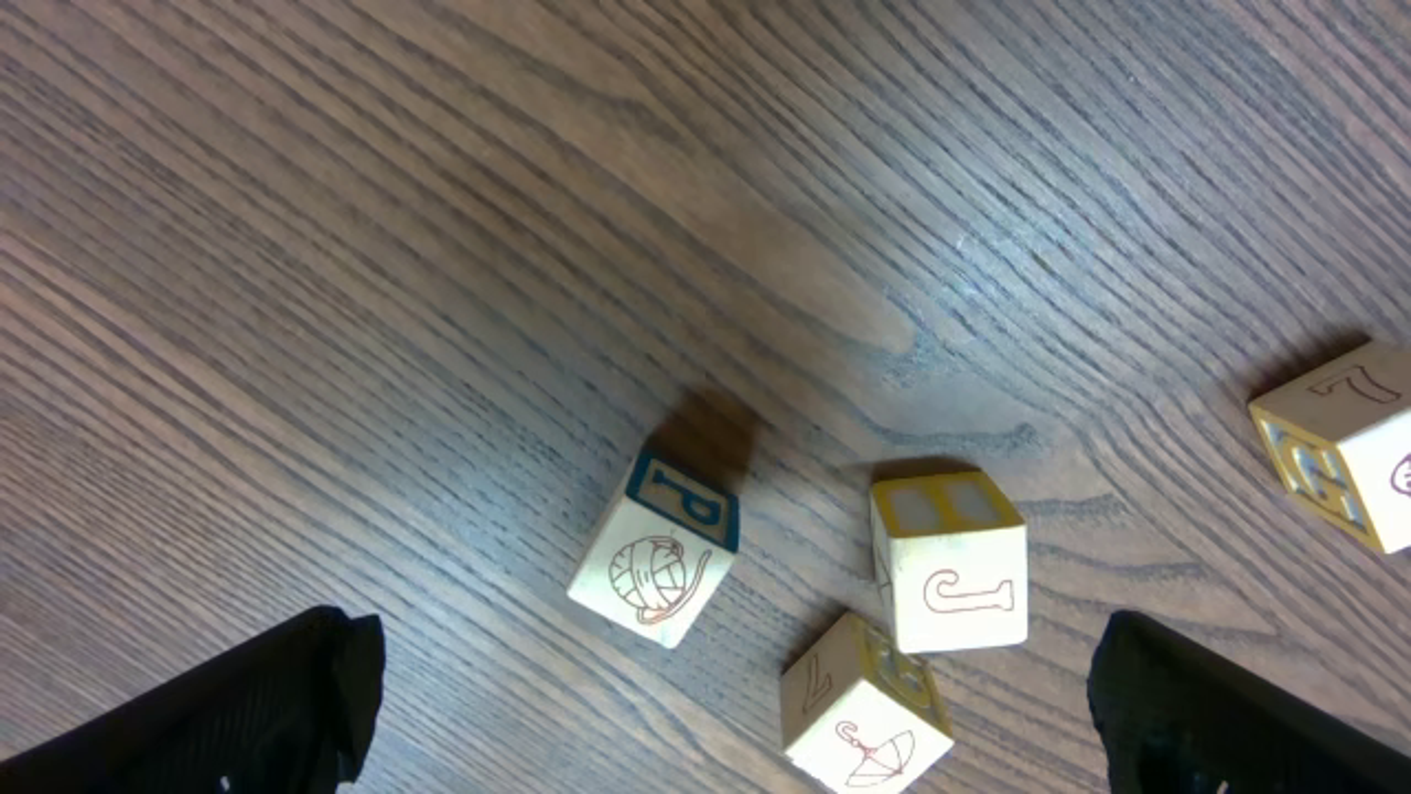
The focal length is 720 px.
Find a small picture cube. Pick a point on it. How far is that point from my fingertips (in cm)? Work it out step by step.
Where the fingertips would meet: at (701, 652), depth ≈ 9.5 cm
Small picture cube: at (664, 548), depth ≈ 16.1 cm
Ahead = object depth - fingertip depth = 16.1 - 9.5 = 6.6 cm
Right of the fingertips ≈ -0.9 cm
Down from the fingertips ≈ 0.0 cm
Distance = √(ahead² + right² + down²) = √(6.6² + (-0.9)² + 0.0²) = 6.7 cm
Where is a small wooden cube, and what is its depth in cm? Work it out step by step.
Location: (949, 526)
Edge pixels: (944, 474), (959, 650)
Size in pixels = √((959 - 944)² + (650 - 474)²) = 177 px
True size ≈ 4.2 cm
Depth = focal length × true size / size in pixels = 720 × 4.2 / 177 = 17.1 cm
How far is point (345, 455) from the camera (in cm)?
19.3
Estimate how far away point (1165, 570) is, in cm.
18.9
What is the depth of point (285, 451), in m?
0.194
